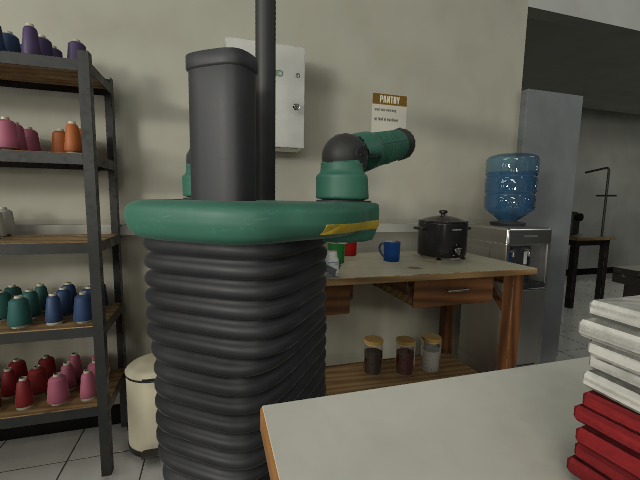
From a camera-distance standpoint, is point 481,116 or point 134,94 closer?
point 134,94

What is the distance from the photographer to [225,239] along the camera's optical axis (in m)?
0.592

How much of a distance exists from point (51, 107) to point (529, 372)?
6.296 ft

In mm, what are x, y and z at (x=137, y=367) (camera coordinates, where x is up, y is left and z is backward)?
(-548, 785, -1523)

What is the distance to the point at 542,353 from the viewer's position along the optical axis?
2438mm

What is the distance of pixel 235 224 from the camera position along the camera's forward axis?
57.9cm

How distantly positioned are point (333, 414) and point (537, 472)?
6.90 inches

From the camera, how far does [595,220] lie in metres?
5.502

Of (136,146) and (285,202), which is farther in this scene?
(136,146)

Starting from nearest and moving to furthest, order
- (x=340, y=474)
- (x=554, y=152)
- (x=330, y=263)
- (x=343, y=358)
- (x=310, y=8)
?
1. (x=340, y=474)
2. (x=330, y=263)
3. (x=310, y=8)
4. (x=343, y=358)
5. (x=554, y=152)

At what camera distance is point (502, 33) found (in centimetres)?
211.1

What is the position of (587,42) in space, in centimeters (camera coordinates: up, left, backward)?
(171.3, -232.1, -307.2)

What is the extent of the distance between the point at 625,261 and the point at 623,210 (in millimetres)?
852

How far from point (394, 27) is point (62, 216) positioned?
1898 millimetres

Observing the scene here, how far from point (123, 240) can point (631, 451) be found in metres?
1.815

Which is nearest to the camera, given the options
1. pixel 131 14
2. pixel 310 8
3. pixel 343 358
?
pixel 131 14

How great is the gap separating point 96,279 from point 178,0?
1.281 m

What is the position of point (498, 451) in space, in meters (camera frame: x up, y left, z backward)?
(-0.182, -0.154, -0.305)

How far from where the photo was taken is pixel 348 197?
79.0 centimetres

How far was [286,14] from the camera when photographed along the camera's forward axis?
1.747m

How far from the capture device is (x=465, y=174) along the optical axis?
2151 mm

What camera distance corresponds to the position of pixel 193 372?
0.681m

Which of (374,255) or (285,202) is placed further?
(374,255)
